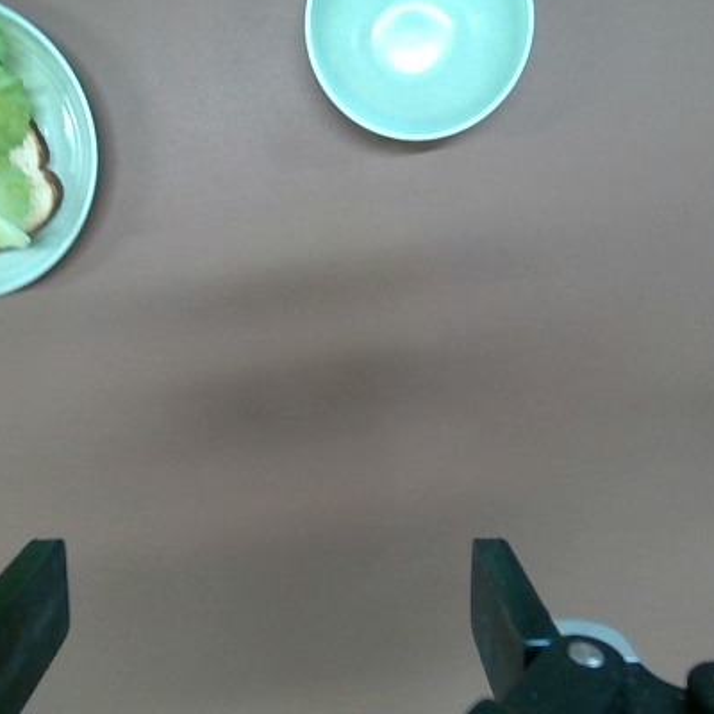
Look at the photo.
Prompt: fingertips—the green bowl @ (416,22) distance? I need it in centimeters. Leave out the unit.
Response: 37.6

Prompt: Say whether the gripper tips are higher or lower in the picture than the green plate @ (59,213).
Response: lower

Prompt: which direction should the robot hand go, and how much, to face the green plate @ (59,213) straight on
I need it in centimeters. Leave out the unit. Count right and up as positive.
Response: -16.5, +9.0

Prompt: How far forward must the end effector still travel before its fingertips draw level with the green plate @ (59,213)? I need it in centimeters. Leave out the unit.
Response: 31.8

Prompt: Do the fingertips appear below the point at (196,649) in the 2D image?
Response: no

